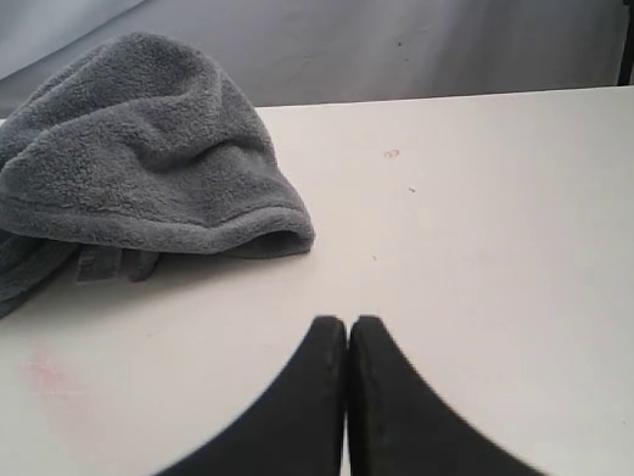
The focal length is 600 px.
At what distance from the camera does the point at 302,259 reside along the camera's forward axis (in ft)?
1.452

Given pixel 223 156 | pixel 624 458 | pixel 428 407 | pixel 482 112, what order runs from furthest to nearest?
pixel 482 112 → pixel 223 156 → pixel 624 458 → pixel 428 407

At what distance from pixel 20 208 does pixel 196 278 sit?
0.395 feet

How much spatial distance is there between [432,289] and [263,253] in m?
0.127

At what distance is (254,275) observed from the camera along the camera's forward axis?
1.418 feet

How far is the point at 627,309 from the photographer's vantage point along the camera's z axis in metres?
0.379

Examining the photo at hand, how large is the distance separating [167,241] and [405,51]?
934 mm

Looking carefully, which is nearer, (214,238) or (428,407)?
(428,407)

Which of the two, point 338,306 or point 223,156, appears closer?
point 338,306

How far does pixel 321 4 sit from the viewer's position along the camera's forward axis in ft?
3.764

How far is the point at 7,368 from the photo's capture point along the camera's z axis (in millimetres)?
378

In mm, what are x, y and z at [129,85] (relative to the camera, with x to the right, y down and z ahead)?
(-140, -114, 455)

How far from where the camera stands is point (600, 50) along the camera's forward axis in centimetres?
114.8

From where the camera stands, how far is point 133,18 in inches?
44.56

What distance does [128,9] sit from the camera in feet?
3.676

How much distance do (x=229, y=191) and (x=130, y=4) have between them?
0.826 m

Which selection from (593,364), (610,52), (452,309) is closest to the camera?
(593,364)

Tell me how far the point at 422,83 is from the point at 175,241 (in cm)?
95.1

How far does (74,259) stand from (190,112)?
0.141 metres

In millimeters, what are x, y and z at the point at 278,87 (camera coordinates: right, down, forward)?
(-80, -309, 1226)

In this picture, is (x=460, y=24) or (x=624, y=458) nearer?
(x=624, y=458)

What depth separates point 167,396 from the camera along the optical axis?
349 millimetres

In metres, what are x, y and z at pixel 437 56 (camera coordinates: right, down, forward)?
(0.245, -0.368, 1.204)
